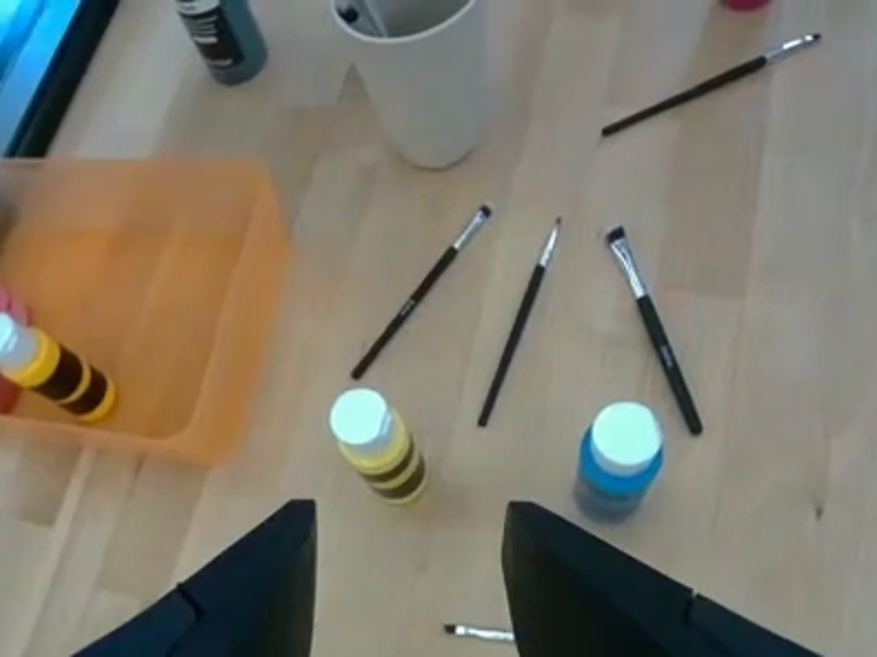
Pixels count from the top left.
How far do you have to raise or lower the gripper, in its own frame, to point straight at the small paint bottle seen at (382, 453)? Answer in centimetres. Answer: down by 7.9 cm
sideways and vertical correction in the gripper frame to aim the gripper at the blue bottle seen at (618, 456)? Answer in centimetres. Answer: right by 9.9 cm, then down by 6.1 cm
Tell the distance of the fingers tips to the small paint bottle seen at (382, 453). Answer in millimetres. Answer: approx. 223 mm
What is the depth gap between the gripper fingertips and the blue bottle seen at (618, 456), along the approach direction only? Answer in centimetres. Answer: approx. 16.6 cm
